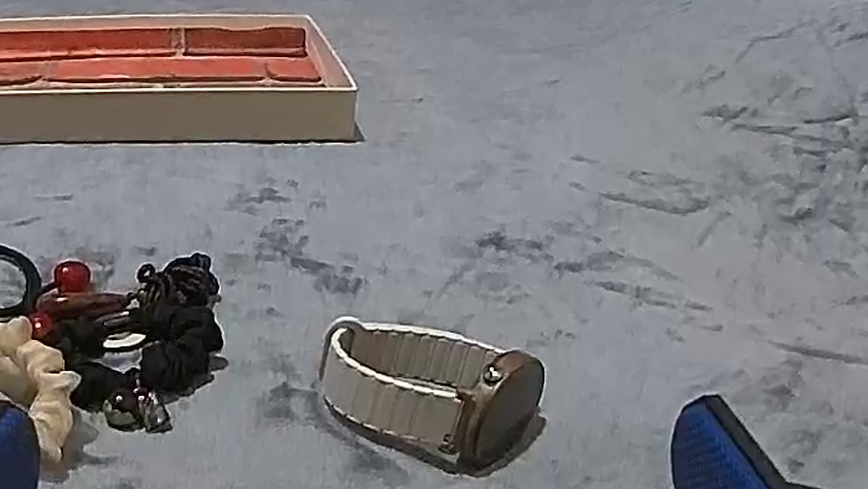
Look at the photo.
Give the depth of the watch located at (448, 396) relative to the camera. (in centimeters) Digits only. 25
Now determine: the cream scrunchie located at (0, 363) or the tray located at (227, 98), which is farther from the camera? tray
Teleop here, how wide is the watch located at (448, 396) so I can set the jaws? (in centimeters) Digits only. 8
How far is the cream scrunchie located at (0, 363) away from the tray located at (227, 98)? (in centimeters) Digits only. 27
